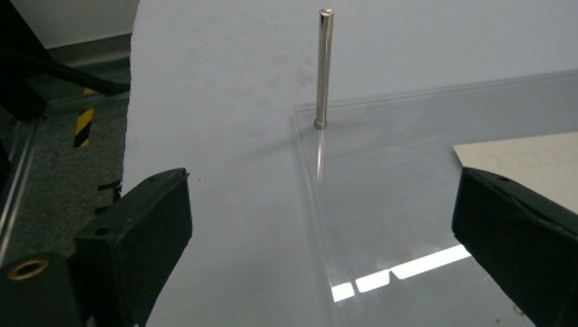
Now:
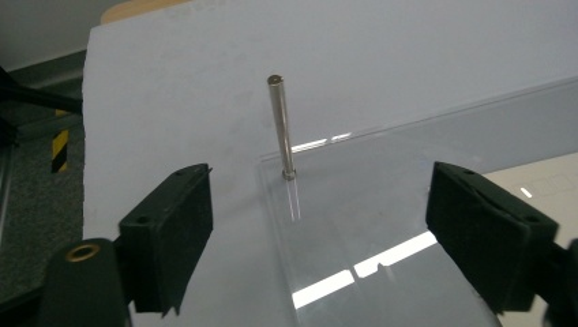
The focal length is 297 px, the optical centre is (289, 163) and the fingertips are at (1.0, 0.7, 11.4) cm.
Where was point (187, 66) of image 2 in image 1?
[229, 29]
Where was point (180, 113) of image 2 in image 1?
[219, 68]
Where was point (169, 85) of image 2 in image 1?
[211, 44]
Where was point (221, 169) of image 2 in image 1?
[256, 116]
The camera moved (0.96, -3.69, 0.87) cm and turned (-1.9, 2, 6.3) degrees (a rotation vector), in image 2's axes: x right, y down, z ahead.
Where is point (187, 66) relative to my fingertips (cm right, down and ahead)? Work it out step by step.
In image 1: (229, 29)
Lens distortion: small
Corrected for the turn = (229, 29) rotated by (1.9, -2, -6.3) degrees = (202, 24)
Disparity in y = 24 - 66 = -42 px
Pixels from centre = 24 - 163 = -139 px
Depth = (focal length · move down - pixels from centre · move ahead) / disparity = (297 · (-3.69) - (-139) · 0.87) / (-42) = (-1095.93 - (-120.93)) / (-42) = -975 / (-42) = 23.2 cm
Right of the camera = (x - centre x) · depth / focal length = (187 - 289) · 23.2 / 297 = -8.0 cm
Down from the camera = (y - centre y) · depth / focal length = (66 - 163) · 23.2 / 297 = -7.6 cm
Offset = (right, down, depth) - fingertips = (-8.0, -7.6, 23.2) - (1.0, 0.7, 11.4) = (-9.0, -8.3, 11.8) cm
Between the fingers? no
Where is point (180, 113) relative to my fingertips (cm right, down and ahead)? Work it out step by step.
In image 1: (219, 68)
Lens distortion: small
Corrected for the turn = (219, 68) rotated by (1.9, -2, -6.3) degrees = (196, 65)
Disparity in y = 65 - 113 = -48 px
Pixels from centre = 65 - 163 = -98 px
Depth = (focal length · move down - pixels from centre · move ahead) / disparity = (297 · (-3.69) - (-98) · 0.87) / (-48) = (-1095.93 - (-85.26)) / (-48) = -1010.67 / (-48) = 21.1 cm
Right of the camera = (x - centre x) · depth / focal length = (180 - 289) · 21.1 / 297 = -7.7 cm
Down from the camera = (y - centre y) · depth / focal length = (113 - 163) · 21.1 / 297 = -3.6 cm
Offset = (right, down, depth) - fingertips = (-7.7, -3.6, 21.1) - (1.0, 0.7, 11.4) = (-8.7, -4.3, 9.7) cm
Between the fingers? no
